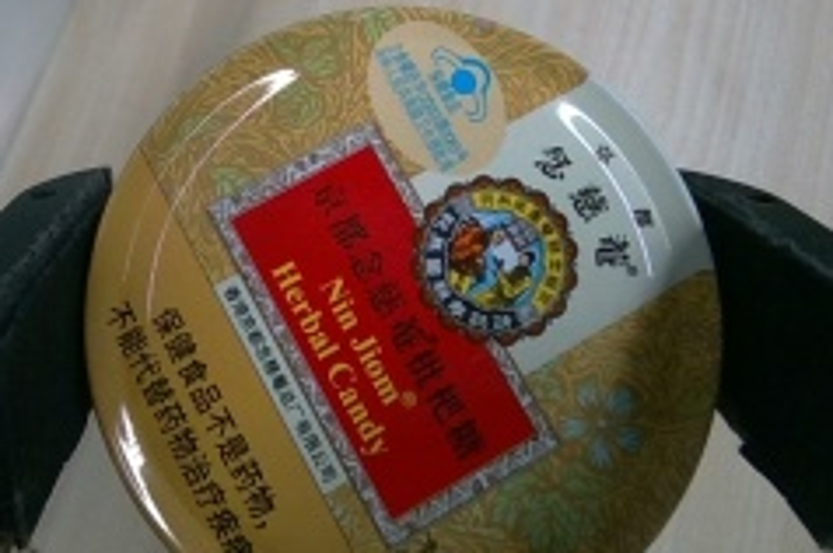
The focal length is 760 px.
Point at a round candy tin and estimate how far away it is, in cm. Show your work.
Pixel: (400, 320)
Opposite edges: (89, 295), (715, 295)
Span in pixels = 715 - 89 = 626 px
Physical span: about 6.6 cm
Distance from the camera = focal length * physical span / span in pixels = 760 * 6.6 / 626 = 8.0 cm
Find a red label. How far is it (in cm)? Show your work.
Pixel: (428, 407)
Opposite edges: (299, 182), (464, 474)
Span in pixels = sqrt((464 - 299)^2 + (474 - 182)^2) = 335 px
Physical span: about 3.4 cm
Distance from the camera = focal length * physical span / span in pixels = 760 * 3.4 / 335 = 7.7 cm
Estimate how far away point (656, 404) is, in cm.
7.8
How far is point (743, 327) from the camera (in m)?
0.083
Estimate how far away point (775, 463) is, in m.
0.078
